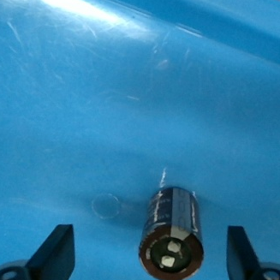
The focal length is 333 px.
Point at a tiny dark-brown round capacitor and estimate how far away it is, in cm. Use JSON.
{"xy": [172, 233], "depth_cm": 15.0}
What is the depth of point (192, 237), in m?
0.15
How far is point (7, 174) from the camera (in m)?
0.19
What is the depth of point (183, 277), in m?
0.15
